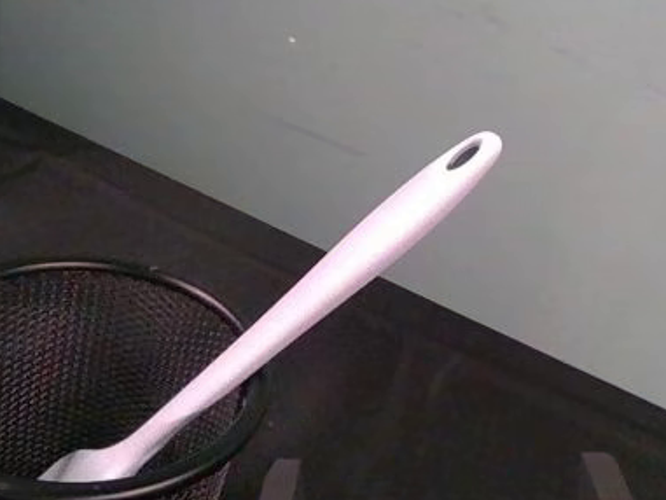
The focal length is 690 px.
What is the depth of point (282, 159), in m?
0.787
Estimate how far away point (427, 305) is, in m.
0.427
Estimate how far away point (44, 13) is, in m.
0.818
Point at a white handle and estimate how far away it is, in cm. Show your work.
Location: (436, 189)
Opposite edges: (140, 451), (496, 137)
Apparent span = √((496 − 140)² + (451 − 137)²) = 475 px
Real span ≈ 12.0 cm
Distance from the camera = focal length × real span ÷ apparent span = 690 × 12.0 ÷ 475 = 17.4 cm
